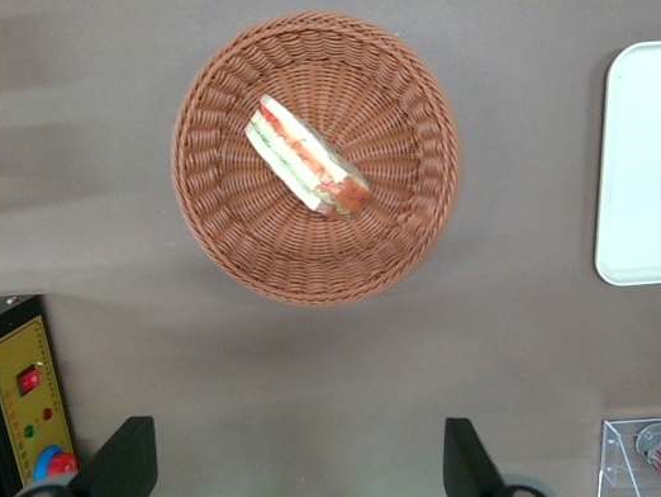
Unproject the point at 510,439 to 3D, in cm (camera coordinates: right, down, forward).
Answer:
(23.7, 25.0, 62.8)

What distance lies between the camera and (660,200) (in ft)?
1.814

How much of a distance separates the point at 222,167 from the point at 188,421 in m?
0.333

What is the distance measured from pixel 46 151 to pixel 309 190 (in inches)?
13.11

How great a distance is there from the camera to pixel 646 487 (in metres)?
0.637

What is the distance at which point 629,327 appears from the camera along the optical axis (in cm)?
59.0

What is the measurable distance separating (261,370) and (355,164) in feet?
0.927

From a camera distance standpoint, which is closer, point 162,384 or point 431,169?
point 431,169

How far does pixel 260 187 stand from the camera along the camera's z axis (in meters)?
0.552

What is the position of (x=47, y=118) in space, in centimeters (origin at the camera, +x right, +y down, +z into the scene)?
(-31.4, -14.4, 55.5)

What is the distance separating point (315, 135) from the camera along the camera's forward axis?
1.518ft

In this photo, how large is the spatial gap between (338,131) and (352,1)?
0.434 ft

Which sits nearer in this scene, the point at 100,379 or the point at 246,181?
the point at 246,181

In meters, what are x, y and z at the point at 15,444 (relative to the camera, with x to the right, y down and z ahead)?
(-0.343, 0.214, 0.532)

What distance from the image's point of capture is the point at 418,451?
636 mm

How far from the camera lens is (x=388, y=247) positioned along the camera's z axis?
546 millimetres

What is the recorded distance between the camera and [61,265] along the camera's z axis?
0.593 m

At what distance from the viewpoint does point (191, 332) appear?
23.92 inches

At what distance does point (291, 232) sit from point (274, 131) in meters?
0.122

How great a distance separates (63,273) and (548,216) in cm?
57.8
